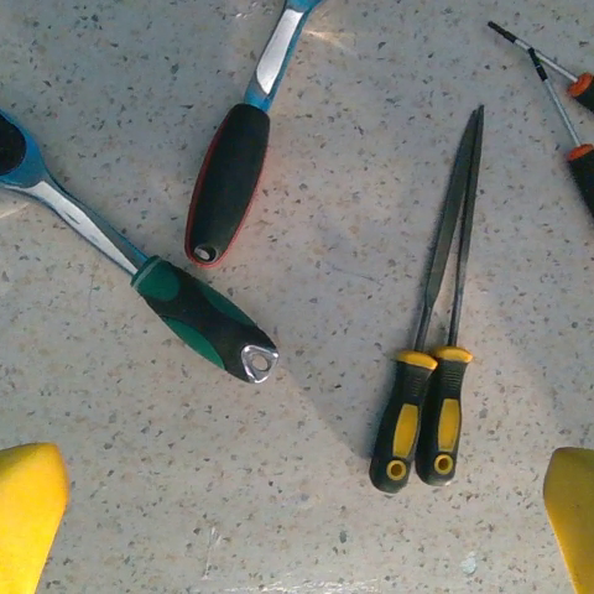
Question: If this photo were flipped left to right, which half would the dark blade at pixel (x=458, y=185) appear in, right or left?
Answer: left

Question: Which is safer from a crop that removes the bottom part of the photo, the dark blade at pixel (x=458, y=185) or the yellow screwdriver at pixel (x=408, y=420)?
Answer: the dark blade

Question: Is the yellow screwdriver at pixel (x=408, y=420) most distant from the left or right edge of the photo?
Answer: left

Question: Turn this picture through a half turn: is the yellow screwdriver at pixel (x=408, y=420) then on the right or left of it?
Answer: left

